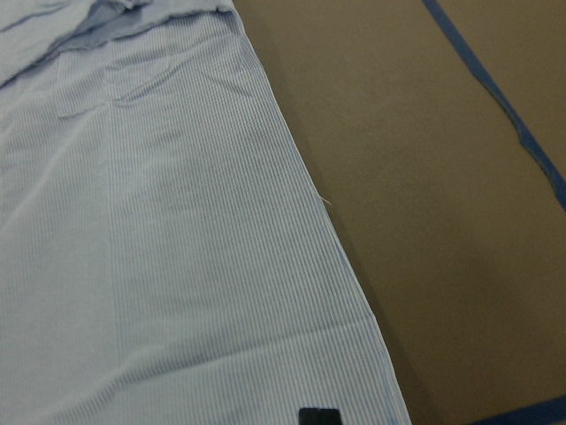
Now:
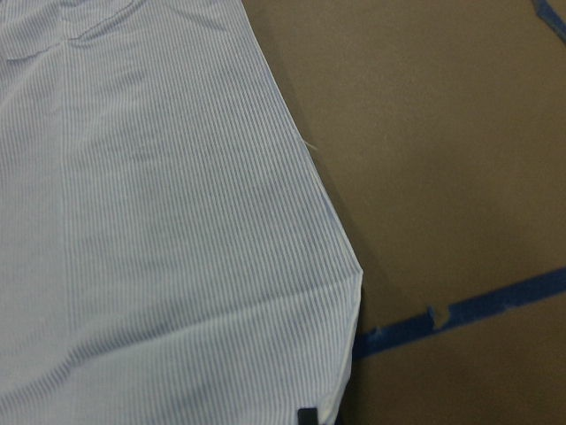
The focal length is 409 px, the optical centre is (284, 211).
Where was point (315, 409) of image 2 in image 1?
out of view
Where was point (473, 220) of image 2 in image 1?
[461, 347]
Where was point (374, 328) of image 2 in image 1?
out of view
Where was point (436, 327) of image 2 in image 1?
out of view
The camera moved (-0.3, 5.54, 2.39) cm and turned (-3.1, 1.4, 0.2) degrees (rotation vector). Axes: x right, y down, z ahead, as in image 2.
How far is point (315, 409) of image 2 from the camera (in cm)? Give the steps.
Match in image 1: out of view, so can't triangulate
Depth by eye ≈ 17.5 cm
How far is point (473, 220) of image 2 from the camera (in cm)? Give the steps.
Match in image 1: (461, 347)
Lens distortion: small
Without the rotation = (461, 347) rotated by (3.1, -1.4, -0.2) degrees = (447, 321)
Shift in y = 321 - 220 = 101 px
Pixels from centre = 321 - 211 = 110 px
Depth = (focal length · move down - pixels from centre · move ahead) / shift = (409 · 5.54 - 110 · 2.39) / 101 = (2265.86 - 262.9) / 101 = 2002.96 / 101 = 19.8 cm
